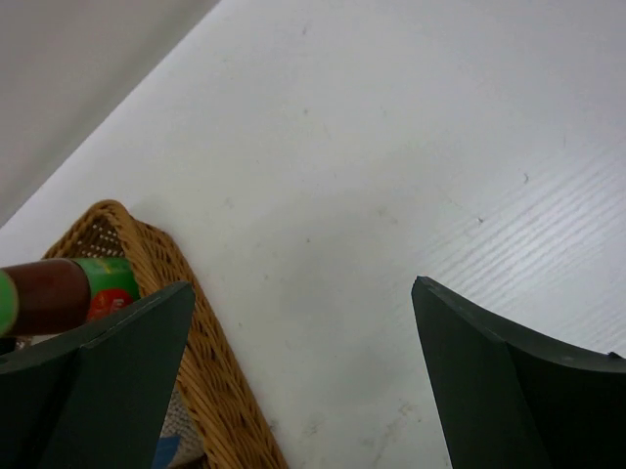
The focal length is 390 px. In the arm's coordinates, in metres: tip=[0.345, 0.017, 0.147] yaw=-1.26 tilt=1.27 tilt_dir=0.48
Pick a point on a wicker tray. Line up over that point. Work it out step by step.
Wicker tray: at (238, 439)
Going straight down, the gripper lands at: (401, 324)
Gap right in the image ≈ -0.100 m
Gap up in the image ≈ -0.068 m
Image right, in the arm's axes = (cos(yaw), sin(yaw)) = (cos(-1.26), sin(-1.26)) = (0.306, -0.952)
Image up, in the arm's axes = (-sin(yaw), cos(yaw)) = (0.952, 0.306)
Move = gap right * image right + gap up * image up = -0.100 * (0.306, -0.952) + (-0.068) * (0.952, 0.306) = (-0.095, 0.074) m
Target = tip + move = (0.345, 0.017) + (-0.095, 0.074) = (0.250, 0.091) m
Length of the move = sqrt((-0.095)^2 + 0.074^2) = 0.120 m
Lined up already (within 0.02 m)? 0.120 >= 0.02, so no
